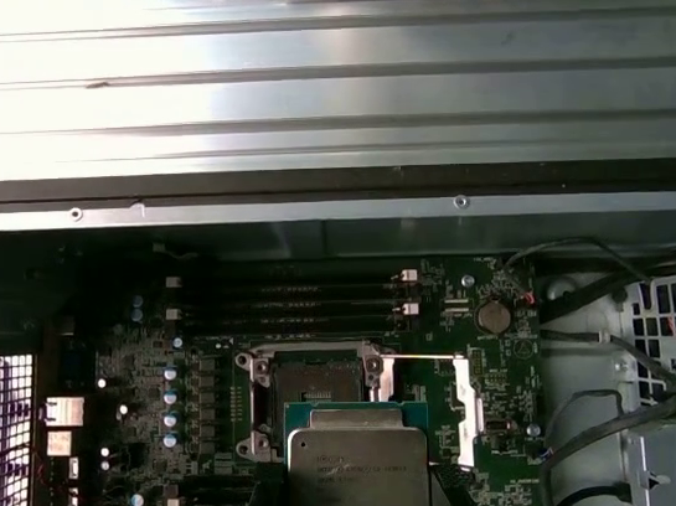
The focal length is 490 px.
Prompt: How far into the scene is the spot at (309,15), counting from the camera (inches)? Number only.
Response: 14.7

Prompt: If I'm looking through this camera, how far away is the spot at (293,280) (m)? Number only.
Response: 0.319

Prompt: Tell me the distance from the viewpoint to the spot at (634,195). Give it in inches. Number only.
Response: 6.8

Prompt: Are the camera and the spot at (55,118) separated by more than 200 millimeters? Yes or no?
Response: yes

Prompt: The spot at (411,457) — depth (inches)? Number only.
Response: 5.7

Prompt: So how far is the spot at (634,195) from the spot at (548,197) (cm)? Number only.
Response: 2.9

